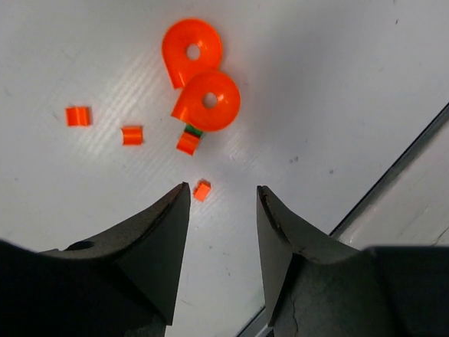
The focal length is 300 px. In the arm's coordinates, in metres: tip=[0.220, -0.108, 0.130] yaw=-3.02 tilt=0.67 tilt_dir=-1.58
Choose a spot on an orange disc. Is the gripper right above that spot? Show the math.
Orange disc: at (188, 32)
Spot straight below the gripper: (214, 144)
Offset right in the picture ≈ -0.021 m
Offset up in the picture ≈ 0.091 m
Picture right, in the arm's axes = (cos(yaw), sin(yaw)) = (cos(-3.02), sin(-3.02)) = (-0.993, -0.121)
Picture up, in the arm's axes = (-sin(yaw), cos(yaw)) = (0.121, -0.993)
Move = offset right × picture right + offset up × picture up = -0.021 × (-0.993, -0.121) + 0.091 × (0.121, -0.993) = (0.032, -0.088) m
Goal = tip + move = (0.220, -0.108) + (0.032, -0.088) = (0.252, -0.196) m
Distance to move = √(0.032² + (-0.088)²) = 0.094 m
Lined up (within 0.02 m)? 0.094 ≥ 0.02, so no
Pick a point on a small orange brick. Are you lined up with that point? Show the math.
Small orange brick: at (203, 187)
Spot straight below the gripper: (214, 144)
Offset right in the picture ≈ -0.011 m
Offset up in the picture ≈ -0.040 m
Picture right, in the arm's axes = (cos(yaw), sin(yaw)) = (cos(-3.02), sin(-3.02)) = (-0.993, -0.121)
Picture up, in the arm's axes = (-sin(yaw), cos(yaw)) = (0.121, -0.993)
Move = offset right × picture right + offset up × picture up = -0.011 × (-0.993, -0.121) + (-0.040) × (0.121, -0.993) = (0.006, 0.041) m
Goal = tip + move = (0.220, -0.108) + (0.006, 0.041) = (0.226, -0.067) m
Distance to move = √(0.006² + 0.041²) = 0.041 m
Lined up (within 0.02 m)? 0.041 ≥ 0.02, so no
